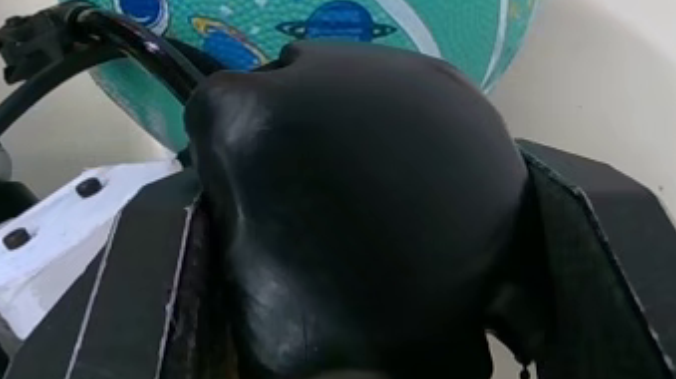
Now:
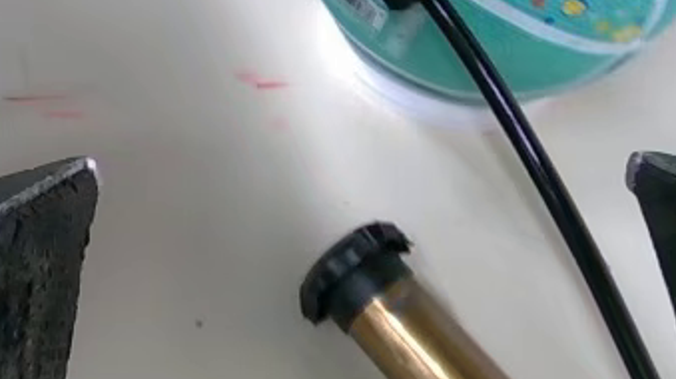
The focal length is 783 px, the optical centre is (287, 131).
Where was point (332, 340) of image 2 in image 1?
out of view
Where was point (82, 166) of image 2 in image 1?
on the gripper
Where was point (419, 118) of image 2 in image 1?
hidden
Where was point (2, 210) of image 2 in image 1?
on the gripper
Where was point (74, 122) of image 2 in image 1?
out of view
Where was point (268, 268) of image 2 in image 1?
out of view
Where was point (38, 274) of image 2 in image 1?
on the gripper
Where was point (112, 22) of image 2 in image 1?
out of view
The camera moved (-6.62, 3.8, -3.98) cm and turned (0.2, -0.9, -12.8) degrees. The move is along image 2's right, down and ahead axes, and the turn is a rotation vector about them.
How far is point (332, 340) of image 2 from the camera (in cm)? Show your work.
Match in image 1: out of view, so can't triangulate
Depth ≈ 26.5 cm
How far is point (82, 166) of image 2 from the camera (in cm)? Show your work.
Match in image 1: it moves with the camera, so can't triangulate
Depth ≈ 9.7 cm
